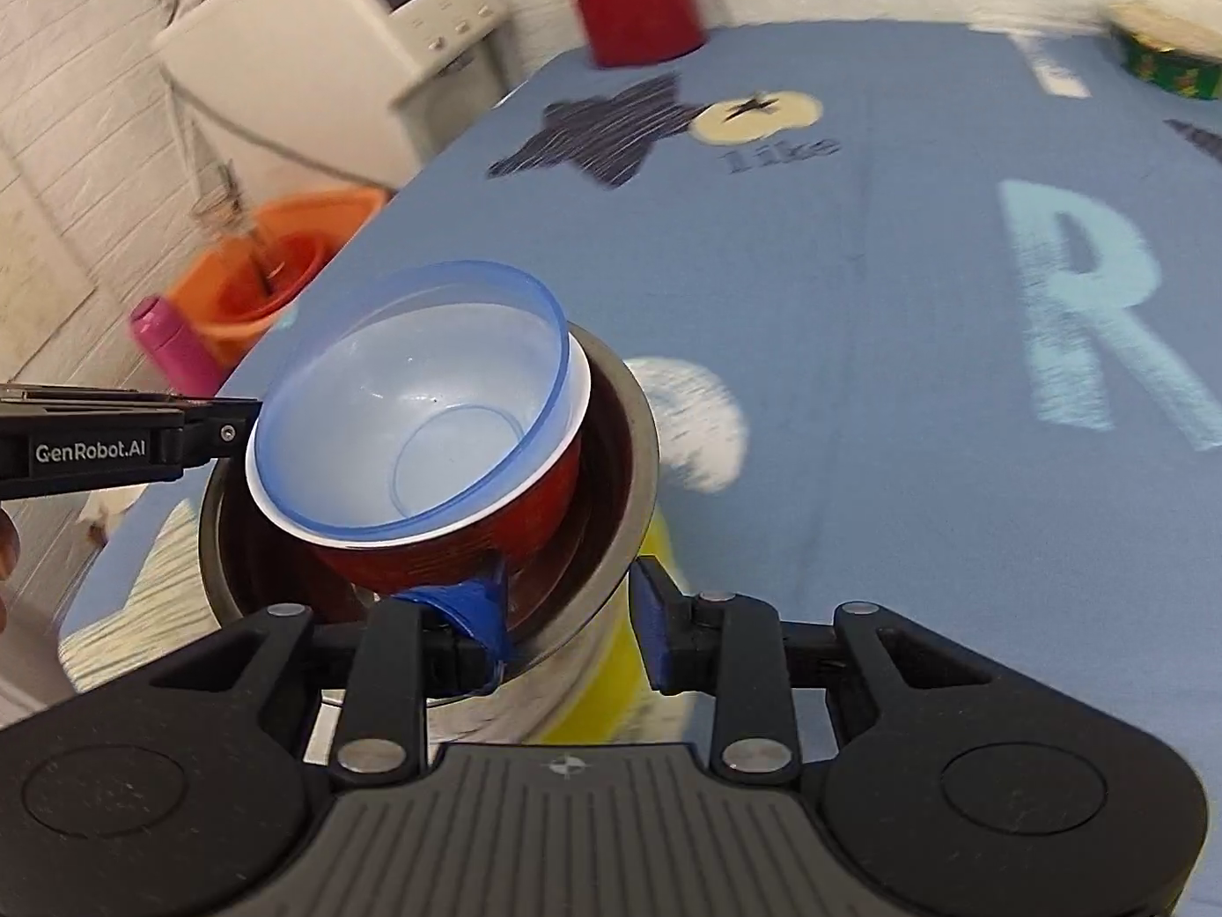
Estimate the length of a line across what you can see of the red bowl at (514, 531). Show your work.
Actual span ~ 5.8 cm
Edge pixels: (351, 581), (574, 490)
Span in pixels = sqrt((574 - 351)**2 + (581 - 490)**2) = 241 px
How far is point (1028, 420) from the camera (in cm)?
23.2
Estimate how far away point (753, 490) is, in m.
0.26
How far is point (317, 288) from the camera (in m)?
0.51
